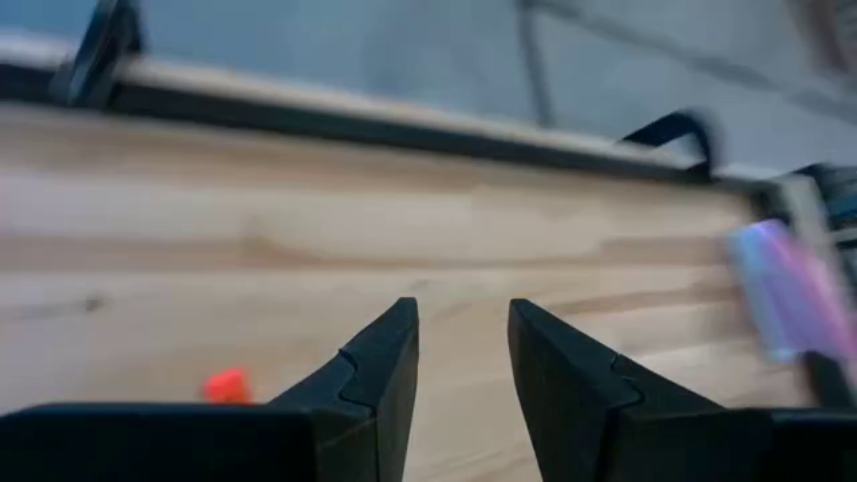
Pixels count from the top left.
Input: Are my finger tips less than 42 cm off from the orange eraser seen at (x=228, y=390)? Answer in JSON.
Output: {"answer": true}
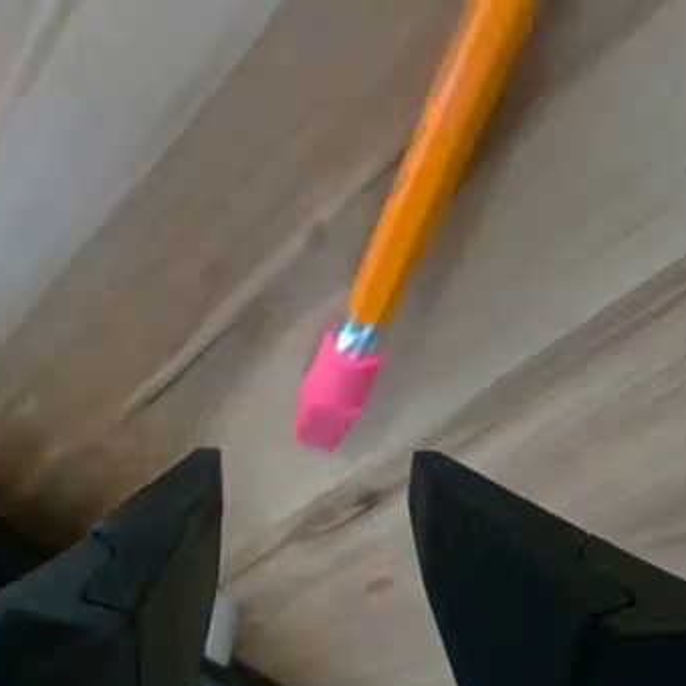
Input: Are my finger tips less than 4 cm off from the orange pencil seen at (x=450, y=134)? Answer in JSON.
Output: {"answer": false}
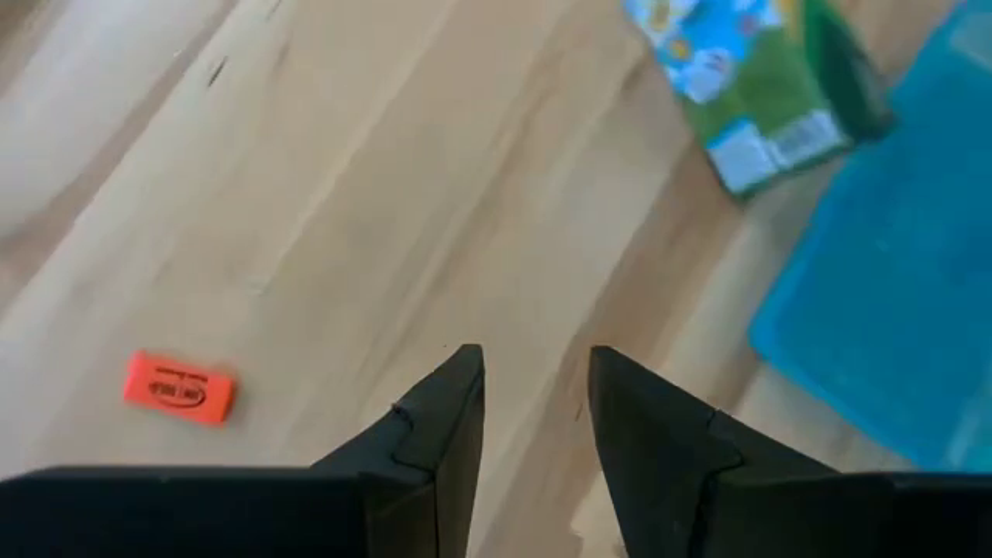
Input: Are my finger tips less than 40 cm off from the small red eraser seen at (x=174, y=386)? Answer in JSON.
Output: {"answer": true}
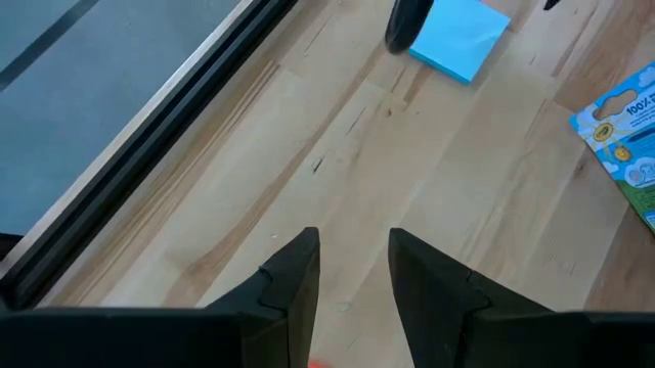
Input: Are my finger tips less than 40 cm off from the small box seen at (x=617, y=134)? Answer in JSON.
Output: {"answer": true}
